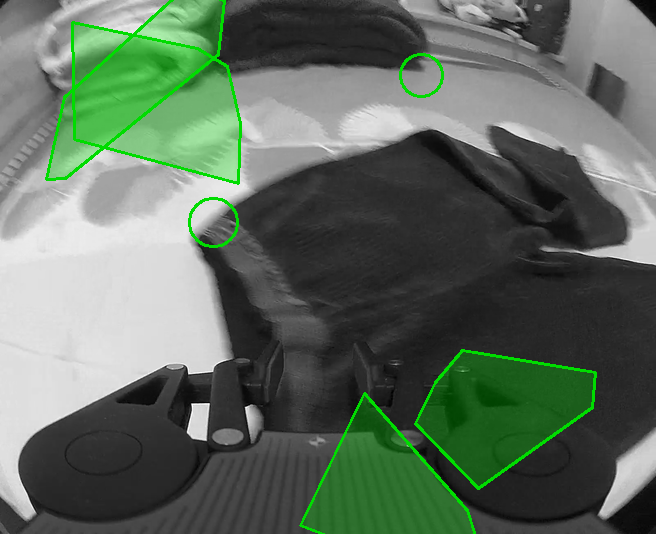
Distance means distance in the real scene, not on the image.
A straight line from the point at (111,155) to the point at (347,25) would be 63cm long.
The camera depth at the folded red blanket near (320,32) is 61cm.
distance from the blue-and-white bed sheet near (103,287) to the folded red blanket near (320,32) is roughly 75cm
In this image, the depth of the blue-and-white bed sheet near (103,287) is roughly 28cm.
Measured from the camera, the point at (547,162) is 41cm away.
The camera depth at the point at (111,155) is 46cm.
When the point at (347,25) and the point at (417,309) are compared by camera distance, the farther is the point at (347,25).
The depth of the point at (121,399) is 7cm.
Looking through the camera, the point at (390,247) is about 29cm away.
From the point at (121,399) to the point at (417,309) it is 22cm.
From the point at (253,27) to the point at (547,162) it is 72cm.
